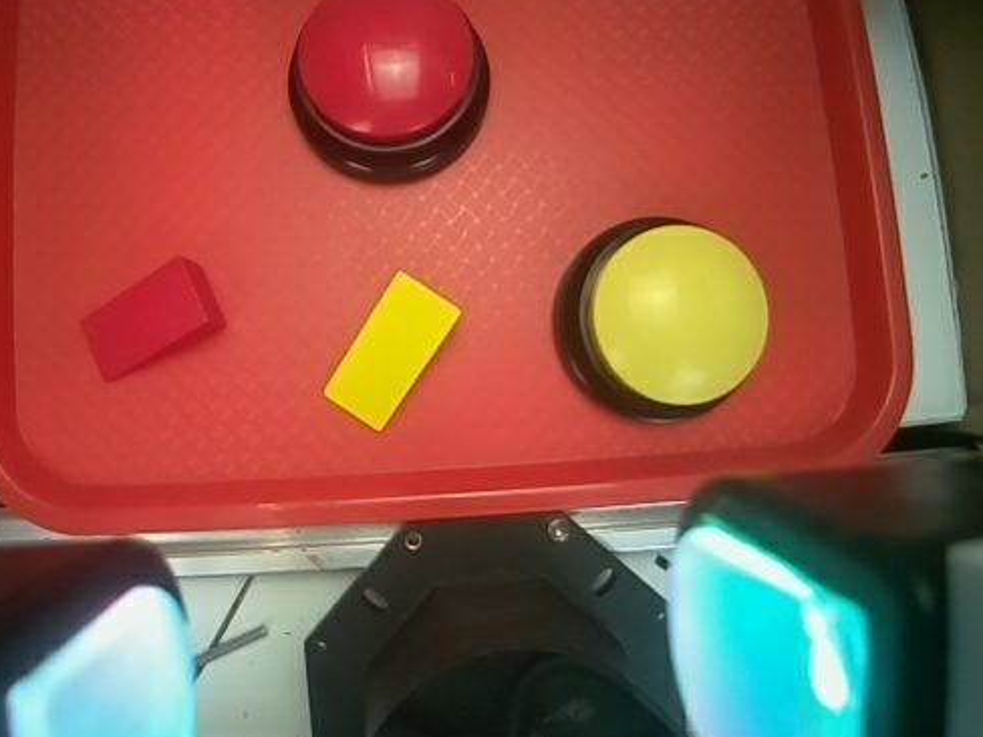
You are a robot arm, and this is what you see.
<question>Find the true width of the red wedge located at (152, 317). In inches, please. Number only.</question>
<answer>1.3</answer>
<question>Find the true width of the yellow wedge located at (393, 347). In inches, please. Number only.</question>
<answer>1.2</answer>
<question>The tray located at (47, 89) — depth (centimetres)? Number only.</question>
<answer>29.0</answer>
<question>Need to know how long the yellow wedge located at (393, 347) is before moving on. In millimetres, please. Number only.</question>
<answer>64</answer>
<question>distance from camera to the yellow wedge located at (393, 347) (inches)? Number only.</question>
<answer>10.6</answer>
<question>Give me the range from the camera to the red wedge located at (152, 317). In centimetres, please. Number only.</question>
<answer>27.1</answer>
